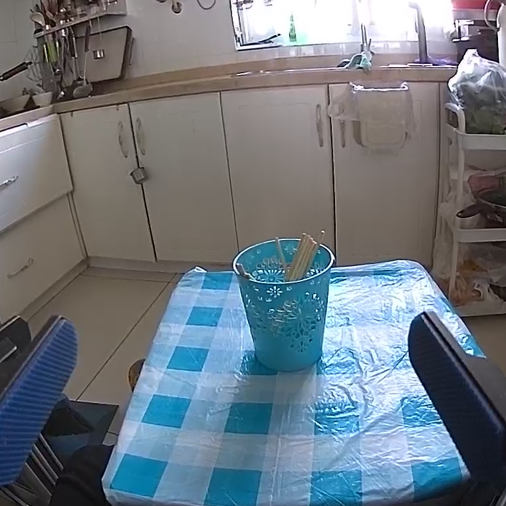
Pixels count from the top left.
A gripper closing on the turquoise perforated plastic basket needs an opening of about 4.4 inches.
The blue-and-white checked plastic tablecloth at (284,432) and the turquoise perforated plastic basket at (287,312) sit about 6.1 inches from each other.
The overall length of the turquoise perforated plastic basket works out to 7.7 inches.
